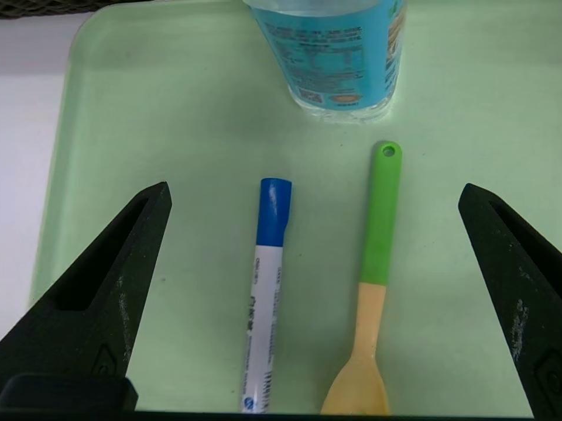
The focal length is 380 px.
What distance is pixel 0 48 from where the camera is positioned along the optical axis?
1.043ft

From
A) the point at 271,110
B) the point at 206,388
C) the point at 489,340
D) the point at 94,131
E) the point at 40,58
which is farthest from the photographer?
the point at 40,58

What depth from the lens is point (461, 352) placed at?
196 mm

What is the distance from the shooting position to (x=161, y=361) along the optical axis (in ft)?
0.763

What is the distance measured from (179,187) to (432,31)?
0.184 meters

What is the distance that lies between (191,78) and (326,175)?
12.0 cm

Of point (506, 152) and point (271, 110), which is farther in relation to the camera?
point (271, 110)

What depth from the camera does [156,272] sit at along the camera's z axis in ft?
0.800

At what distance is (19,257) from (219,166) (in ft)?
0.537

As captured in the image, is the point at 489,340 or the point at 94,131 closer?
the point at 489,340

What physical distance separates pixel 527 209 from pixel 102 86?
0.291 metres

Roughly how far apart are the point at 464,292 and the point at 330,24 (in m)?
0.153

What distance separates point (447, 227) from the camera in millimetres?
209

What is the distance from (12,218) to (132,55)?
150mm

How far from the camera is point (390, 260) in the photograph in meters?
0.213

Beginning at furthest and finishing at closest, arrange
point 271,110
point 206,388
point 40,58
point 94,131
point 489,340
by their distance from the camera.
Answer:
1. point 40,58
2. point 94,131
3. point 271,110
4. point 206,388
5. point 489,340

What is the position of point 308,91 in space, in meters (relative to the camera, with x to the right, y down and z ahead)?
(0.013, -0.056, 0.181)

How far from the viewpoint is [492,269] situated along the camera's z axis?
0.106 metres

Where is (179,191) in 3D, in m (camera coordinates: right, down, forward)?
(-0.067, -0.012, 0.251)

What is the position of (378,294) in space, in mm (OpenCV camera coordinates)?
(52, 45, 202)

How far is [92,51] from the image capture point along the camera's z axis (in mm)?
290

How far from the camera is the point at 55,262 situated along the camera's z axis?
10.35 inches

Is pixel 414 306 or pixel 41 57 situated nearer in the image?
pixel 414 306
